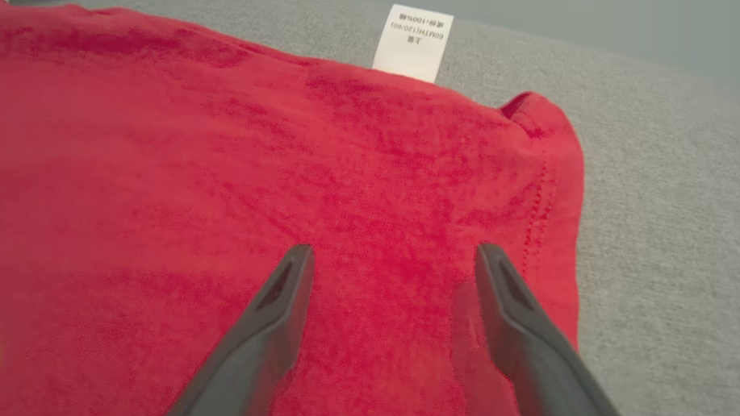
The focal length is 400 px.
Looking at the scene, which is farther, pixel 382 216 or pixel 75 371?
pixel 382 216

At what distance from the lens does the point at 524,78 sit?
0.718 ft

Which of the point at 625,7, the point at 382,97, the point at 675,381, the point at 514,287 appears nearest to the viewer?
the point at 514,287

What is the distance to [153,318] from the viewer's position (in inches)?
4.00

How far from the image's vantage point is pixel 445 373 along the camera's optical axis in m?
0.10

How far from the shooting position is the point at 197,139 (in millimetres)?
142

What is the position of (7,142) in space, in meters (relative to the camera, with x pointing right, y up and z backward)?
(-0.118, 0.021, -0.131)

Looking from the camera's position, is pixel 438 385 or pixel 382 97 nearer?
pixel 438 385

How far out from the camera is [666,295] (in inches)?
5.04

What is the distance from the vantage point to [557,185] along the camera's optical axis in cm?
13.3

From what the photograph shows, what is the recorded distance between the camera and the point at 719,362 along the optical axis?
4.48 inches

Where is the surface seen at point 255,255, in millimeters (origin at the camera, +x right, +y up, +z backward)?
(-33, -14, -116)

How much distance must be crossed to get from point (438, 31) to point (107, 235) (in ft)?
0.44

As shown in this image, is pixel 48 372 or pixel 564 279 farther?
pixel 564 279

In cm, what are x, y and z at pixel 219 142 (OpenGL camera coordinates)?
(-5.3, 2.3, -14.3)

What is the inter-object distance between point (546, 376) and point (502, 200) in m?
0.07

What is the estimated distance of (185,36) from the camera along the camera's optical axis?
16.9 cm

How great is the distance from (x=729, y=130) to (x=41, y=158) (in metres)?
0.33

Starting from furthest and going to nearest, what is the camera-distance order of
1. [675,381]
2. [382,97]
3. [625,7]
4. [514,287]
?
[625,7]
[382,97]
[675,381]
[514,287]

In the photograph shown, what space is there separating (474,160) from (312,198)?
57 mm

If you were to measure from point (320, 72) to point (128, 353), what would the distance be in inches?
4.73

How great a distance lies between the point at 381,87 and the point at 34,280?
12.2 cm

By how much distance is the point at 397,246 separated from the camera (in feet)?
0.40
